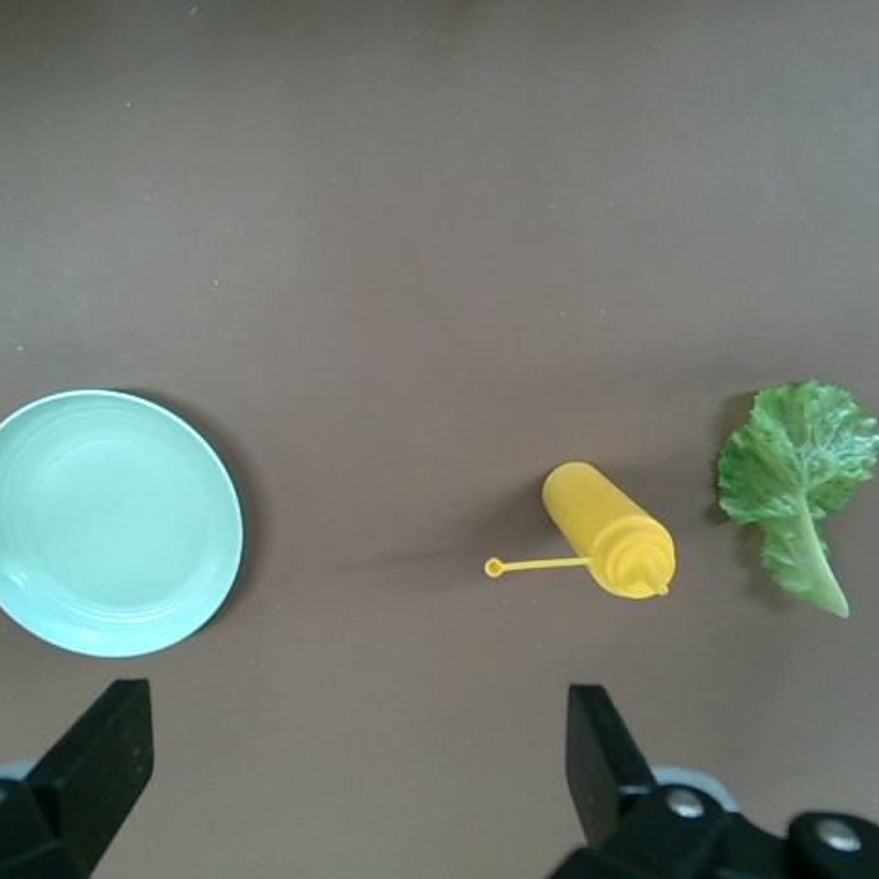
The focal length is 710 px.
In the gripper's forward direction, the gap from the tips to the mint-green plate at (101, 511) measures 357 mm.
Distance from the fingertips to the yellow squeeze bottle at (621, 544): 253 mm.
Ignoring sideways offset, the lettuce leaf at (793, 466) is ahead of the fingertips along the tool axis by 340 mm.
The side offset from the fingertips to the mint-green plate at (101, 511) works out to 215 mm to the left.
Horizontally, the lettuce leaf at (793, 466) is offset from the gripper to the right.
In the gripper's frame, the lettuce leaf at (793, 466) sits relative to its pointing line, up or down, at 3 mm up.
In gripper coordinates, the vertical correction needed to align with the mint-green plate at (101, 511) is 33 mm down.
